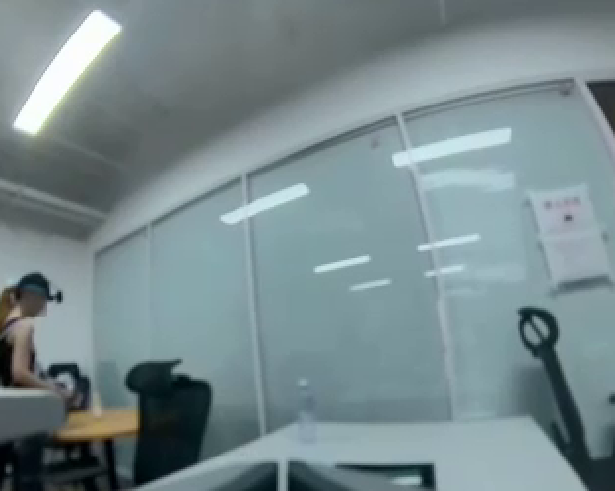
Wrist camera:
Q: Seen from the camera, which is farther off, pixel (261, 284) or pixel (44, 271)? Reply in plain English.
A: Looks like pixel (44, 271).
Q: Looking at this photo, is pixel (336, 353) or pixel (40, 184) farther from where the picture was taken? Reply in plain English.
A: I think pixel (40, 184).
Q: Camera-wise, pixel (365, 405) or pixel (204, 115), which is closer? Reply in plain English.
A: Pixel (365, 405) is nearer the lens.
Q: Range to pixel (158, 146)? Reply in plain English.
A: Its depth is about 2.88 meters.
